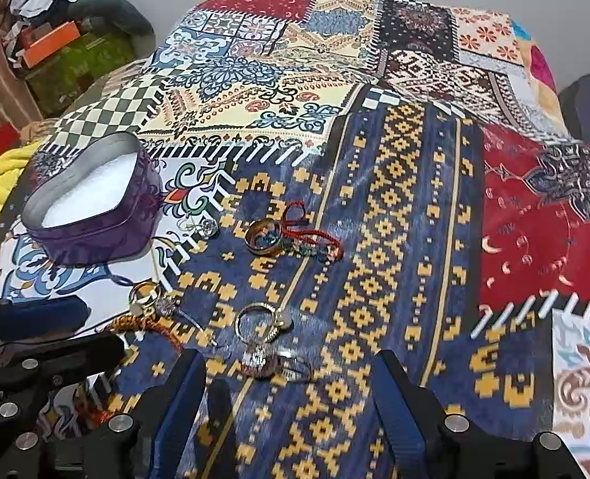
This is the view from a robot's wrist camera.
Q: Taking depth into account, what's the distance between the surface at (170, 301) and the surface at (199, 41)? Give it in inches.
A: about 21.8 inches
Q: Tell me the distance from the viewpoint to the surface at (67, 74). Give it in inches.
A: about 45.8 inches
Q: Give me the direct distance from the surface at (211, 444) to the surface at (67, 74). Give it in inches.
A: about 66.9 inches
